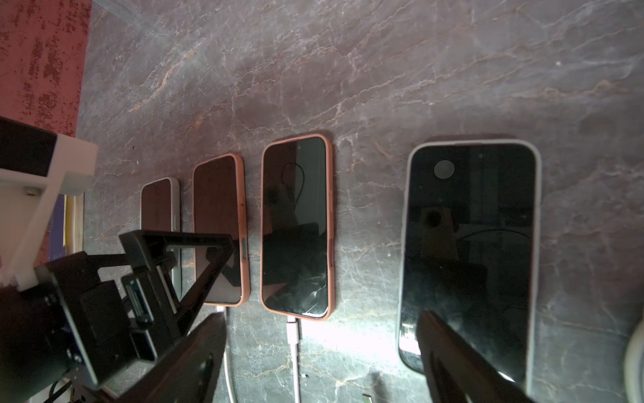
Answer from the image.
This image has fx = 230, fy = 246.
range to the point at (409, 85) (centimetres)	18
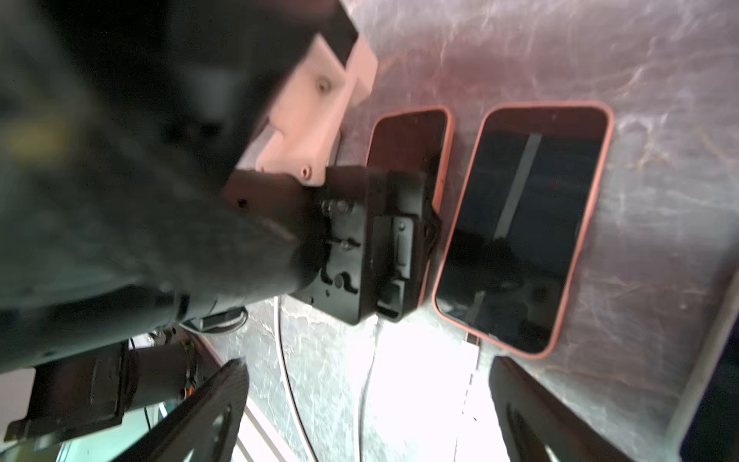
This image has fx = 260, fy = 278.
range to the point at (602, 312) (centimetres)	15
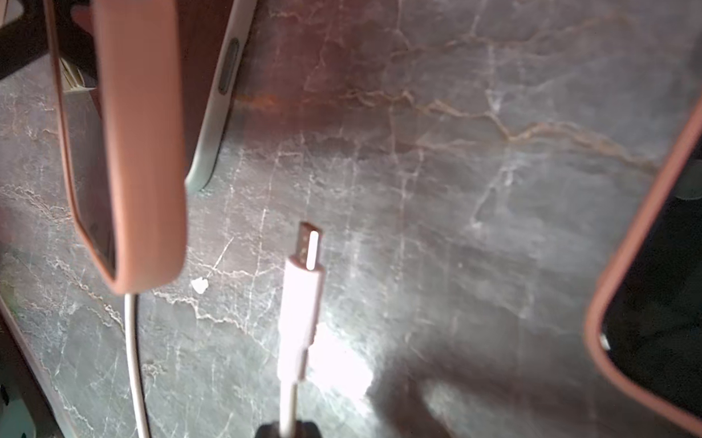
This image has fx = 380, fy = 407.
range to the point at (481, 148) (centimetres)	11
